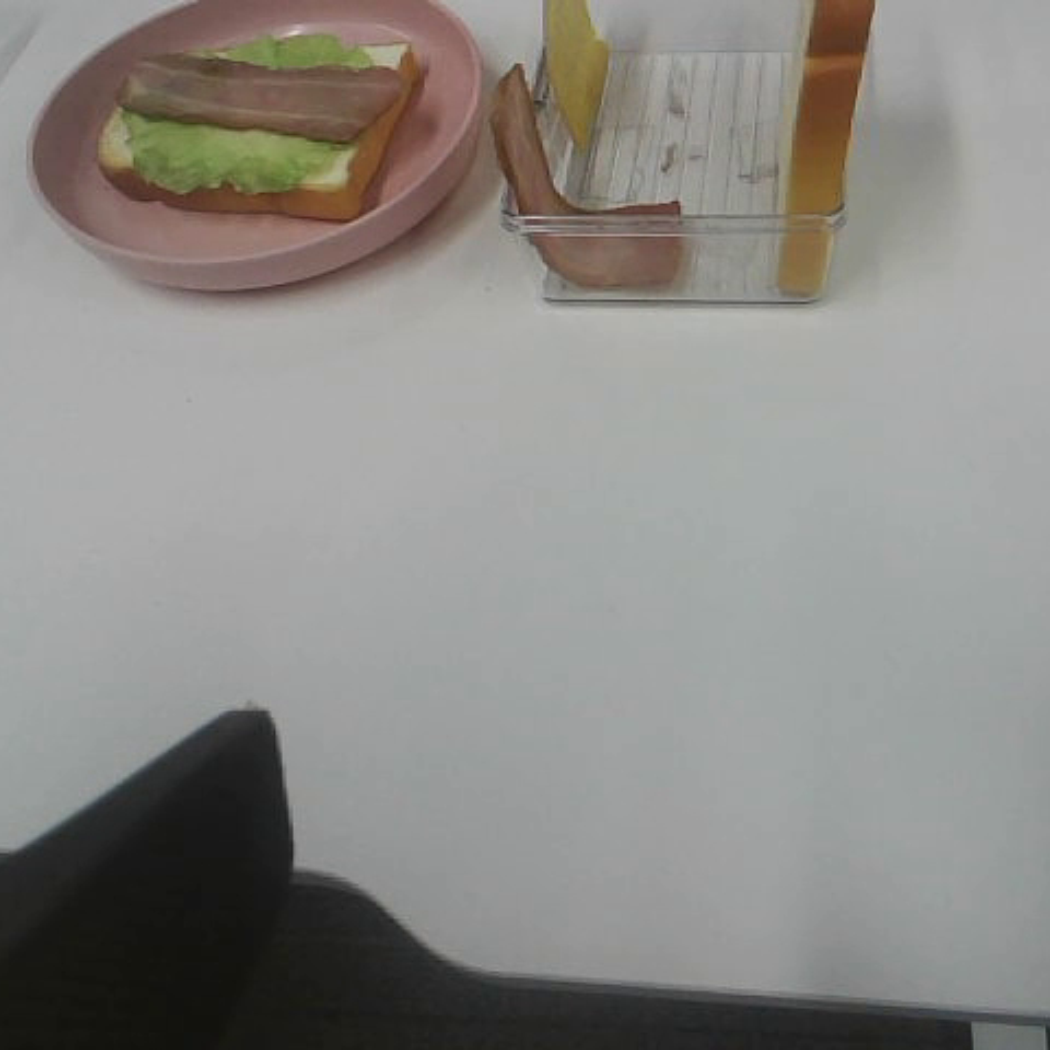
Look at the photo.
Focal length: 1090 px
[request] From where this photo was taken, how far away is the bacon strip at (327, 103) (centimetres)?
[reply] Around 49.5 centimetres.
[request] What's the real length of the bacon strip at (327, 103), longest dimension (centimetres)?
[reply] Around 12.7 centimetres.
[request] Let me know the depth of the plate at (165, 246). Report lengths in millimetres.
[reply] Around 477 millimetres.
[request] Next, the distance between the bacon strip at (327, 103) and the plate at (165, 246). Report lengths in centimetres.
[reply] Around 9.5 centimetres.
